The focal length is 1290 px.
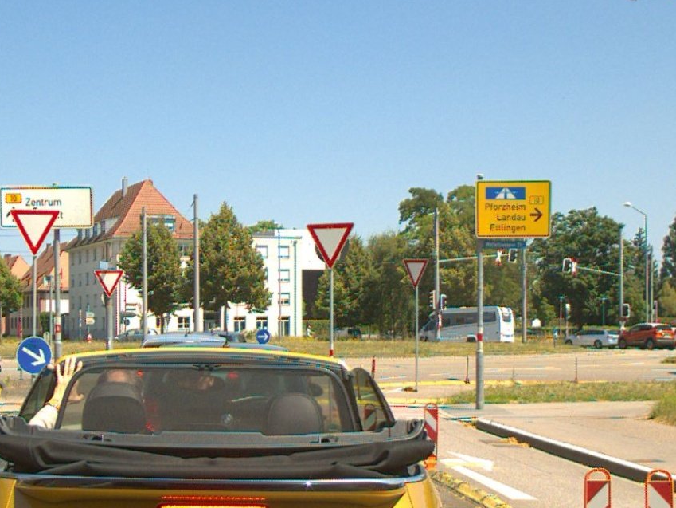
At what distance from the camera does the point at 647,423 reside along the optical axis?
19.9 metres

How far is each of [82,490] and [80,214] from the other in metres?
22.4

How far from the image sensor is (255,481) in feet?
11.8

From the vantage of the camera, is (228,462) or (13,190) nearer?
(228,462)

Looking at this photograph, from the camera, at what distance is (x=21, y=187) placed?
82.0 ft

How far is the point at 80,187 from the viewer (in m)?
25.2

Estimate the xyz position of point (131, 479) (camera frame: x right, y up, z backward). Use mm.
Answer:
(-576, -599, -3535)

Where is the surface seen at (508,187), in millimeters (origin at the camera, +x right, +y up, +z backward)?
(3376, 1254, -26305)

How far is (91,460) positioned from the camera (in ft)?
11.8

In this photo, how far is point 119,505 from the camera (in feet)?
11.2

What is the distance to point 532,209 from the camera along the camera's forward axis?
2635 cm

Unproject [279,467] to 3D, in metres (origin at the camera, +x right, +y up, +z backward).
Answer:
(-0.16, -0.57, -3.61)

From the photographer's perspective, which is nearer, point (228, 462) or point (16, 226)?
point (228, 462)

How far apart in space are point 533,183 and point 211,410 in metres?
22.3

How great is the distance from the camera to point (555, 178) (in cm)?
2635

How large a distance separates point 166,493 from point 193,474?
0.33m

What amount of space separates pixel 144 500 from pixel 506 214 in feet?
76.3

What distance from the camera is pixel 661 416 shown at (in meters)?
21.4

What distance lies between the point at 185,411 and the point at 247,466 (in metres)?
0.91

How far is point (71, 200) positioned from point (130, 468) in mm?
22155
